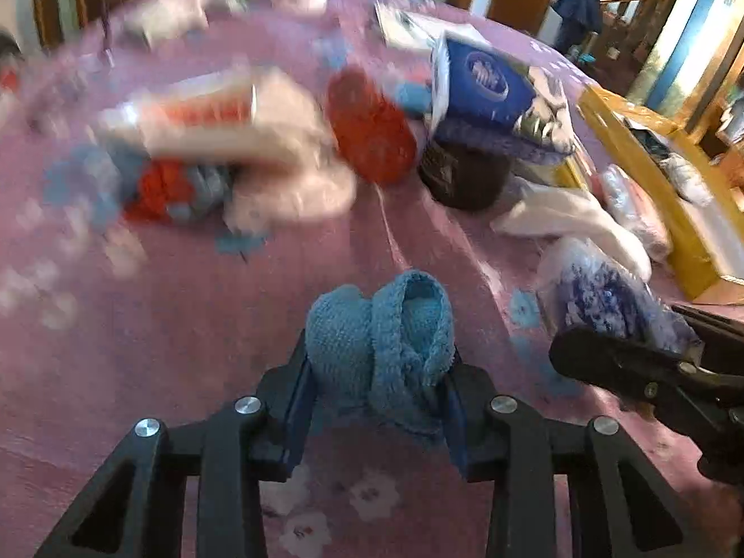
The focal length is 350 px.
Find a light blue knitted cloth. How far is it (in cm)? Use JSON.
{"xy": [384, 352], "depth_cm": 8.9}
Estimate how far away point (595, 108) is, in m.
0.340
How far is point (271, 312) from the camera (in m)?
0.142
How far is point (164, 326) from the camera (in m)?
0.126
